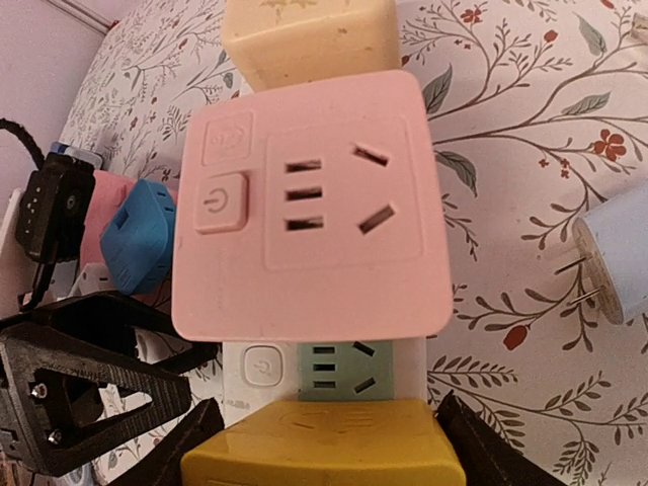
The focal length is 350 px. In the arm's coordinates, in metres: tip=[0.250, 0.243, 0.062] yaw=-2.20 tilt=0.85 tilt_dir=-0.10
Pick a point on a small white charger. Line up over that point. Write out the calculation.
Small white charger: pixel (611, 233)
Spot straight below the gripper: (330, 418)
Gap right in the image ≈ 0.092 m
Gap up in the image ≈ 0.049 m
Image right, in the arm's axes = (cos(yaw), sin(yaw)) = (cos(-2.20), sin(-2.20)) = (-0.589, -0.808)
Image up, in the arm's axes = (-sin(yaw), cos(yaw)) = (0.808, -0.589)
Move = gap right × image right + gap up × image up = 0.092 × (-0.589, -0.808) + 0.049 × (0.808, -0.589) = (-0.015, -0.103) m
Goal = tip + move = (0.250, 0.243) + (-0.015, -0.103) = (0.235, 0.140) m
Distance to move = √((-0.015)² + (-0.103)²) = 0.104 m
Lined up already (within 0.02 m)? 0.104 ≥ 0.02, so no
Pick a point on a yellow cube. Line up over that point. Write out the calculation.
Yellow cube: pixel (285, 43)
Spot straight below the gripper: (330, 418)
Gap right in the image ≈ 0.006 m (as if seen from straight overhead; perspective puts the point's pixel left of the landing spot)
Gap up in the image ≈ 0.109 m
Image right, in the arm's axes = (cos(yaw), sin(yaw)) = (cos(-2.20), sin(-2.20)) = (-0.589, -0.808)
Image up, in the arm's axes = (-sin(yaw), cos(yaw)) = (0.808, -0.589)
Move = gap right × image right + gap up × image up = 0.006 × (-0.589, -0.808) + 0.109 × (0.808, -0.589) = (0.085, -0.069) m
Goal = tip + move = (0.250, 0.243) + (0.085, -0.069) = (0.335, 0.174) m
Distance to move = √(0.085² + (-0.069)²) = 0.109 m
Lined up already (within 0.02 m)? 0.109 ≥ 0.02, so no
